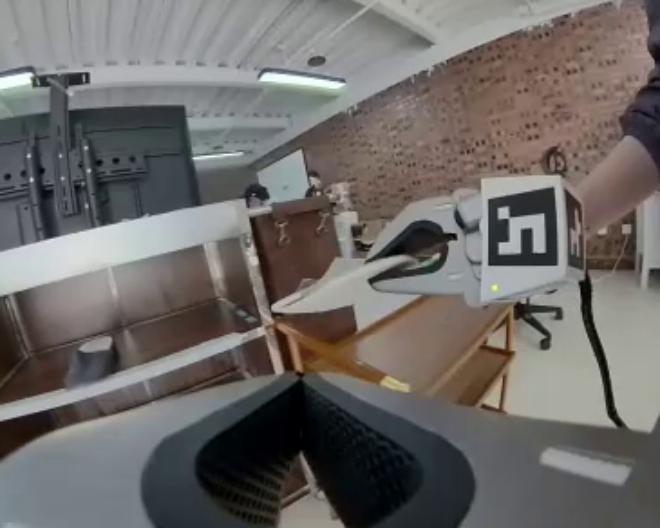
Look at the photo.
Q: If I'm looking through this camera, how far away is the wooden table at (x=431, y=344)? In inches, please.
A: 26.5 in.
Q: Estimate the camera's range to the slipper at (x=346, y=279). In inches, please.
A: 11.0 in.
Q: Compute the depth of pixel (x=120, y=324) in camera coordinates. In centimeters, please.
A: 75.4 cm from the camera.
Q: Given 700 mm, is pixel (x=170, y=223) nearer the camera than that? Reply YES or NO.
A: YES
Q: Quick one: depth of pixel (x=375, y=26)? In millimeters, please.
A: Around 2390 mm.
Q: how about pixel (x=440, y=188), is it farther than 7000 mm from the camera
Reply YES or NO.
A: NO
